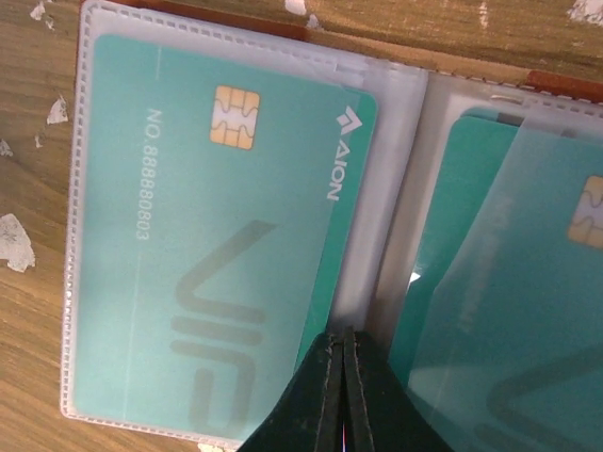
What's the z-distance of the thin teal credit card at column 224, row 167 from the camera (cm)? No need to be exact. 8 centimeters.
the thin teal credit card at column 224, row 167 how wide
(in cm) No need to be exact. 6 centimeters.
